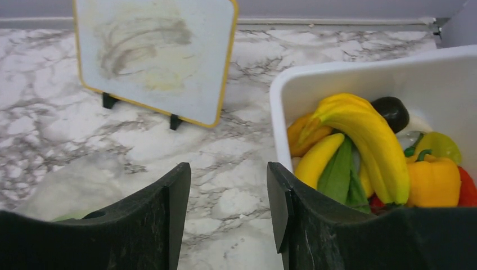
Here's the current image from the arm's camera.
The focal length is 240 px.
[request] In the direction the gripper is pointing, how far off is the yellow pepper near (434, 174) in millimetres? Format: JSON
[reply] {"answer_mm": 79}
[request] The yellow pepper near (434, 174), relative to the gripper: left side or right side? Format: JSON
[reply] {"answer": "right"}
